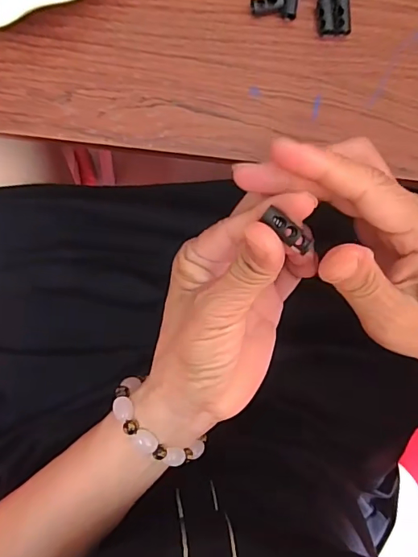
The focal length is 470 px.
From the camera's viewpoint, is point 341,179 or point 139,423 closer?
point 341,179

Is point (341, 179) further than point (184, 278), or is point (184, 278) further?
point (184, 278)

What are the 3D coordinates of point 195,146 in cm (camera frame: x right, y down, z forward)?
(-0.7, -8.0, 29.4)

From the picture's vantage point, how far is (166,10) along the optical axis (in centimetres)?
28.6

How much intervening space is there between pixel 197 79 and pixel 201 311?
15.1cm

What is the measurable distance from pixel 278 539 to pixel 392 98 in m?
0.273

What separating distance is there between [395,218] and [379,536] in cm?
38.2

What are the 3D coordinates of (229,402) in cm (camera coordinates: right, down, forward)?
(1.2, 6.7, 24.9)

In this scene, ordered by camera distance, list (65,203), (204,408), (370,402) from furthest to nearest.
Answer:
1. (370,402)
2. (65,203)
3. (204,408)

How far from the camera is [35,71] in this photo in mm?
281

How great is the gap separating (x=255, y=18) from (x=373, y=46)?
2.93 inches

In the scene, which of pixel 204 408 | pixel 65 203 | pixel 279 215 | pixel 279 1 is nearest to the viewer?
pixel 279 215

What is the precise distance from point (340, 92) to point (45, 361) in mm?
288

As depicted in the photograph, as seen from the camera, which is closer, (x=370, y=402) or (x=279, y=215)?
(x=279, y=215)

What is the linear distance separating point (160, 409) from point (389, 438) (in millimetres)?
287

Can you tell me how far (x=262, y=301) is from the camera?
0.266 metres

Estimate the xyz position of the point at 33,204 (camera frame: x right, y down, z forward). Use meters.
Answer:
(-0.129, -0.054, 0.365)

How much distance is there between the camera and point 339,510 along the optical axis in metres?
0.354

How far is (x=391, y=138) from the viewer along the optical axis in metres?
0.295

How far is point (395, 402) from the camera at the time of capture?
1.415 feet

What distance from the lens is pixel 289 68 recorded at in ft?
0.955

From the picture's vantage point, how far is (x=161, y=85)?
287 mm

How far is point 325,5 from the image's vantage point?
0.933 feet
